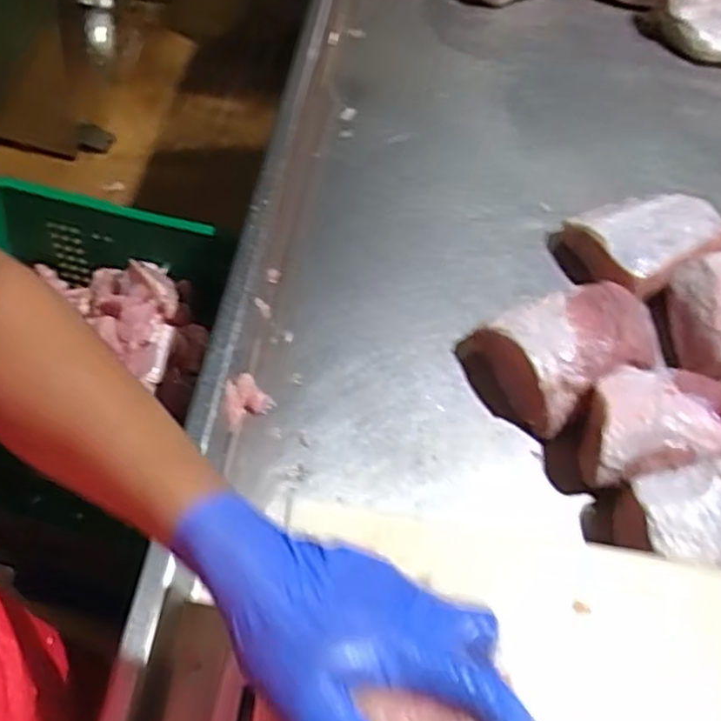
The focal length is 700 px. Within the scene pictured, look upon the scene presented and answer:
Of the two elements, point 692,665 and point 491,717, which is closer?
point 491,717

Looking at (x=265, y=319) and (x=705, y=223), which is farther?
(x=705, y=223)

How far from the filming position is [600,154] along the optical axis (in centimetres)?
96.1

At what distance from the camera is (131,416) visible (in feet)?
1.165

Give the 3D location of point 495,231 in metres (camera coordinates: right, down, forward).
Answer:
(0.152, -0.147, 0.851)

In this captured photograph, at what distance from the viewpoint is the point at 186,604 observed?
555 millimetres

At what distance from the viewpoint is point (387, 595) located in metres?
0.336

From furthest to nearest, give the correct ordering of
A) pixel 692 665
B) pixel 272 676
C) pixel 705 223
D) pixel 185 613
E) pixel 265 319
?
pixel 705 223
pixel 265 319
pixel 185 613
pixel 692 665
pixel 272 676

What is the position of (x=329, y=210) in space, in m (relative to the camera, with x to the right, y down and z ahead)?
(-0.040, -0.170, 0.817)

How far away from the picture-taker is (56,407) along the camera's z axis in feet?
1.141

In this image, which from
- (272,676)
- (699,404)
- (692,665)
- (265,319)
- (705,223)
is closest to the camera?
(272,676)

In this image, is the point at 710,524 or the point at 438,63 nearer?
the point at 710,524

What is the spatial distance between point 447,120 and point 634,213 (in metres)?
0.273

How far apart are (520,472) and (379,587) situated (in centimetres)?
35.4

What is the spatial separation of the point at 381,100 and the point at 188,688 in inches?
30.14

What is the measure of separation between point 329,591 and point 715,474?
1.412ft

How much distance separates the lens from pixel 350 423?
67.8 cm

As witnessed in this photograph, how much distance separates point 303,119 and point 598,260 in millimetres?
395

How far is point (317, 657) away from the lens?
0.993 ft

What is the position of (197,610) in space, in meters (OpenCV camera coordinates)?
(-0.136, 0.208, 0.554)

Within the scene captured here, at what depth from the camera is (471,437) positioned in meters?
0.682

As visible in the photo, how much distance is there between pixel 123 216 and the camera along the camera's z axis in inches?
34.41

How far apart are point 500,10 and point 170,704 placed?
105.5 cm
